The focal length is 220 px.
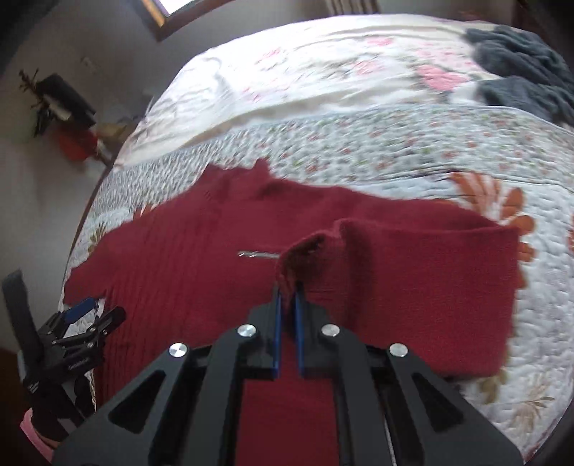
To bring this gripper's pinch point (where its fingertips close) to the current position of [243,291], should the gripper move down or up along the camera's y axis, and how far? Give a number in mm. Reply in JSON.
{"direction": "down", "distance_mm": 28}

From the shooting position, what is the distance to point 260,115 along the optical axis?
0.412 m

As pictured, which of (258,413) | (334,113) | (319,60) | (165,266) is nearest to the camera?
(258,413)

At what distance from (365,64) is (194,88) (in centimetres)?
63.7

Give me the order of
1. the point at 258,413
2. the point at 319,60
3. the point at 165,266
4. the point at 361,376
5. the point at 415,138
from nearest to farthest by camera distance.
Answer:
the point at 361,376
the point at 258,413
the point at 415,138
the point at 165,266
the point at 319,60

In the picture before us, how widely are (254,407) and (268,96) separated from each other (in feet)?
1.902

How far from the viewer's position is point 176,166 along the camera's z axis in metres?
0.452

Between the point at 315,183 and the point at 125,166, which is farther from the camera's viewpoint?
the point at 125,166

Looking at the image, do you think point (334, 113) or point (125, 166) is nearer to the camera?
point (334, 113)

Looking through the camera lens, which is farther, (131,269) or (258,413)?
(131,269)

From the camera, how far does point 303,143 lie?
34.0 centimetres

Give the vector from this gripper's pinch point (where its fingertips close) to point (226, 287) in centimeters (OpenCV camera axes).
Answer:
(-7.6, 2.6, 12.5)

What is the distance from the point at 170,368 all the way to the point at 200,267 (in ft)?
0.799

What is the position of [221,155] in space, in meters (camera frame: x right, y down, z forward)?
(-0.127, -0.154, 0.389)

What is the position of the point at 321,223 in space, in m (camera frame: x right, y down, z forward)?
(0.040, -0.015, 0.257)

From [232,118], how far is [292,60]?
1.065ft

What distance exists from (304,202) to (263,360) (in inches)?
9.03

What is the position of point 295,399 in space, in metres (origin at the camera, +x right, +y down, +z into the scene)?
(0.008, 0.161, 0.173)

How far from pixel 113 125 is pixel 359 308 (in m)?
2.673

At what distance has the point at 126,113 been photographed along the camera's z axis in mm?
1772

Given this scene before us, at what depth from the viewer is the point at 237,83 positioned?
544mm

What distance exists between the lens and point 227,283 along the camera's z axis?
10.09 inches

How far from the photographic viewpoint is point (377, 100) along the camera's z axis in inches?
12.94

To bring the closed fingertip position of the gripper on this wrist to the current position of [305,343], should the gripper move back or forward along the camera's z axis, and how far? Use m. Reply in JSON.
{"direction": "back", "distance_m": 0.061}

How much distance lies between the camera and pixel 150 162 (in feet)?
1.677

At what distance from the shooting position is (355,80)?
0.380 m

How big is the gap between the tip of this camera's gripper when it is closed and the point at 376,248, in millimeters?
75
